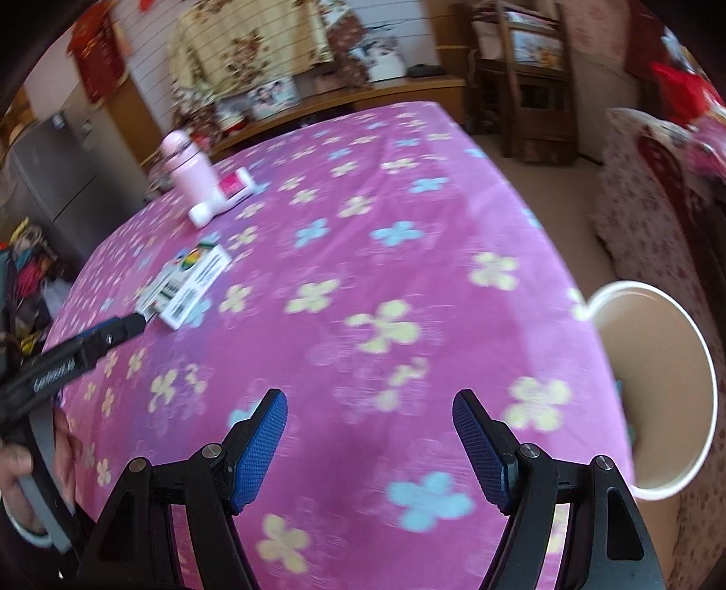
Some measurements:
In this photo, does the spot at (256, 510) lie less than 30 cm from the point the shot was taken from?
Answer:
yes
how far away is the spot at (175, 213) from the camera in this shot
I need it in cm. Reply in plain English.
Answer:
Approximately 50.3 cm.
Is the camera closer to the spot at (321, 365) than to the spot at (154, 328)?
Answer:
yes
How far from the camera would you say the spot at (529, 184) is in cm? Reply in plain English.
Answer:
Approximately 94.1 cm.
